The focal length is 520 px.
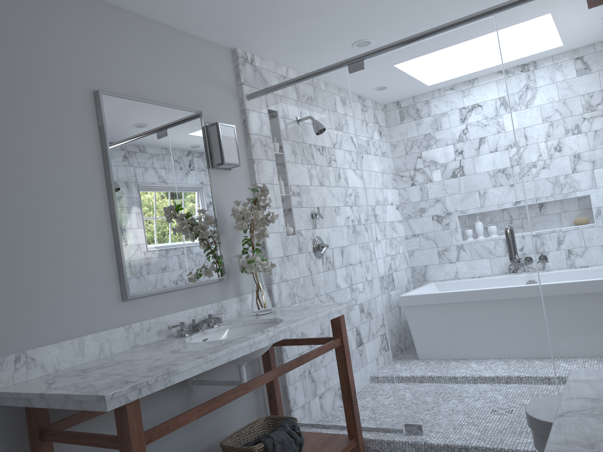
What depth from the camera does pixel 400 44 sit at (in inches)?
111

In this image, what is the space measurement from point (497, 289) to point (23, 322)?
4.66m

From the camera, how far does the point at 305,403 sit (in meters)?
5.65

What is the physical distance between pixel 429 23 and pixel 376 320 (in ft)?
11.9

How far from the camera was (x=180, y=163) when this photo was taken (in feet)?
9.15

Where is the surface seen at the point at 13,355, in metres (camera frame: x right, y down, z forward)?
(-1.06, 0.48, 1.92)

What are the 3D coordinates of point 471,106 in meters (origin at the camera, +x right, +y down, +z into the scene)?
(2.36, -1.66, 7.22)

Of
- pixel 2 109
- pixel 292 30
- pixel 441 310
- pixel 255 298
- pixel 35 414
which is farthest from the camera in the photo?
pixel 441 310

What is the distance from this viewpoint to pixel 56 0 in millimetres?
2323

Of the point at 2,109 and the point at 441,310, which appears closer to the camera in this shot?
the point at 2,109

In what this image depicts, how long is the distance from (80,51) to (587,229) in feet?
18.6

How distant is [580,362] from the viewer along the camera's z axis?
493 cm

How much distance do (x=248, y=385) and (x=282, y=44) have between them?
7.39ft

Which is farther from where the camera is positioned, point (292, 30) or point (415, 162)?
point (415, 162)

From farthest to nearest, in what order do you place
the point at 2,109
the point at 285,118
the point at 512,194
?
the point at 285,118 → the point at 512,194 → the point at 2,109

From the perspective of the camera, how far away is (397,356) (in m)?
6.19

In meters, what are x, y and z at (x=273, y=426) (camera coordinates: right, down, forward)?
(-0.15, 1.06, 2.75)

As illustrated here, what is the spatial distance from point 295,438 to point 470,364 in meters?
3.40

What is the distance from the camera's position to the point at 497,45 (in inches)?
284

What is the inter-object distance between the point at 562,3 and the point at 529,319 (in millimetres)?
3837

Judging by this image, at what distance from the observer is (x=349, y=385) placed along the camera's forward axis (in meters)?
2.80

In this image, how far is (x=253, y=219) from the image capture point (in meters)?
2.84

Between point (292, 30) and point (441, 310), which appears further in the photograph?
point (441, 310)
